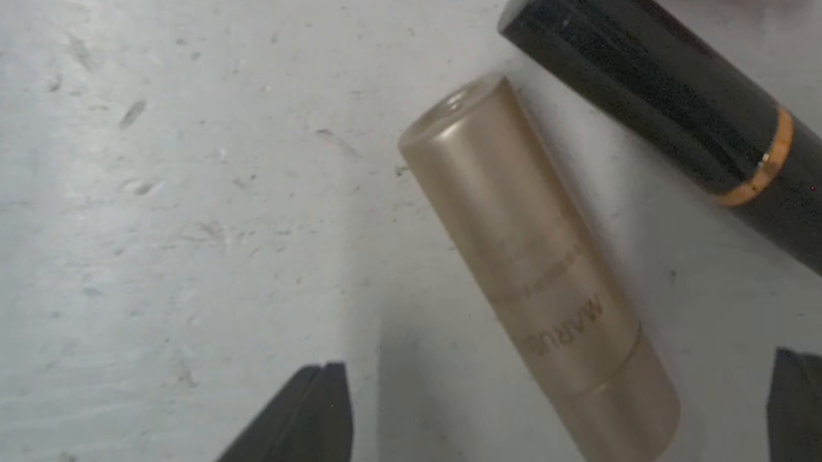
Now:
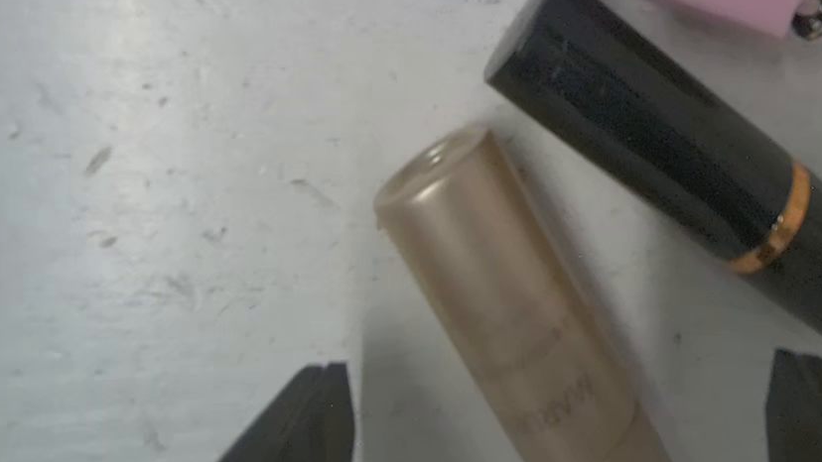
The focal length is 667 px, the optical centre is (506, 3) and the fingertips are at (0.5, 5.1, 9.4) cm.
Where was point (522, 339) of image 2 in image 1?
[536, 265]
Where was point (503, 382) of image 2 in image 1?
[518, 304]
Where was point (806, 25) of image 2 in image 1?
out of view
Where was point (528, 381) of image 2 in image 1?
[541, 303]
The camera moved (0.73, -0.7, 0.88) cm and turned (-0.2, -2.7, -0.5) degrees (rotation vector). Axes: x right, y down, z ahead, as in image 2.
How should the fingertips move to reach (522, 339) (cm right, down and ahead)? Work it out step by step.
Match in image 1: (536, 265)
Lens distortion: small
Without the rotation = (536, 265) rotated by (0.2, 2.7, 0.5) degrees = (565, 264)
Disparity in y = 264 - 339 = -75 px
Pixels from centre = 264 - 3 = 261 px
Depth = (focal length · move down - pixels from centre · move ahead) / disparity = (667 · (-0.7) - 261 · 0.88) / (-75) = (-466.9 - 229.68) / (-75) = -696.58 / (-75) = 9.3 cm
Right of the camera ≈ 0.2 cm
Down from the camera ≈ 4.4 cm
Offset = (right, down, depth) - fingertips = (0.2, 4.4, 9.3) - (0.5, 5.1, 9.4) = (-0.3, -0.7, -0.1) cm
Between the fingers? yes
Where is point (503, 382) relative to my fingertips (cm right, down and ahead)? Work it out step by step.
Match in image 1: (518, 304)
Lens distortion: small
Without the rotation = (518, 304) rotated by (0.2, 2.7, 0.5) degrees = (547, 302)
Disparity in y = 302 - 382 = -80 px
Pixels from centre = 302 - 3 = 299 px
Depth = (focal length · move down - pixels from centre · move ahead) / disparity = (667 · (-0.7) - 299 · 0.88) / (-80) = (-466.9 - 263.12) / (-80) = -730.02 / (-80) = 9.1 cm
Right of the camera ≈ -0.1 cm
Down from the camera ≈ 4.8 cm
Offset = (right, down, depth) - fingertips = (-0.1, 4.8, 9.1) - (0.5, 5.1, 9.4) = (-0.6, -0.3, -0.3) cm
Between the fingers? yes
